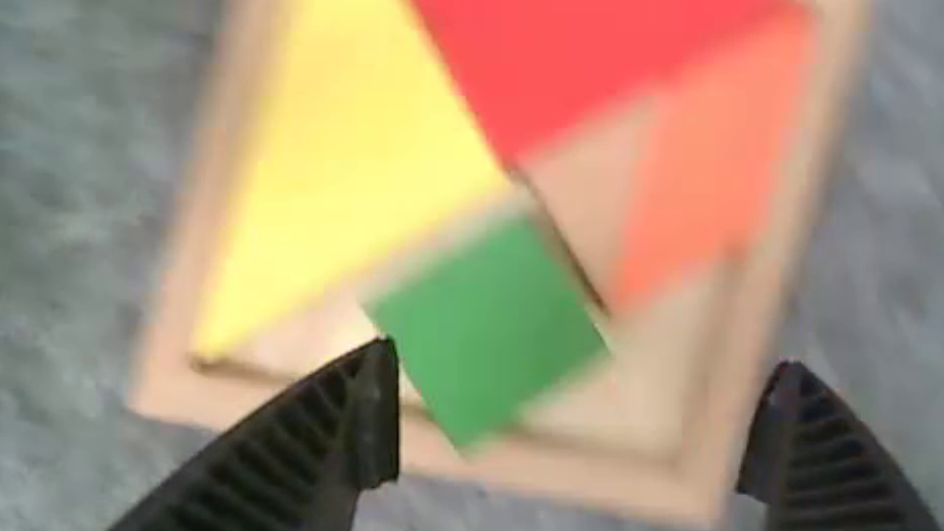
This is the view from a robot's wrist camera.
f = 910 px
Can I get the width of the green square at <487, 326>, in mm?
38 mm
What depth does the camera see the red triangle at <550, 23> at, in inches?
6.9 in
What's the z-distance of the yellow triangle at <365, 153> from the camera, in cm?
17.3 cm
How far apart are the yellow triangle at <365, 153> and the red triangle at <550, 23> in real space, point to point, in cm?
4.3 cm
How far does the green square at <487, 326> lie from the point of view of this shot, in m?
0.181 m
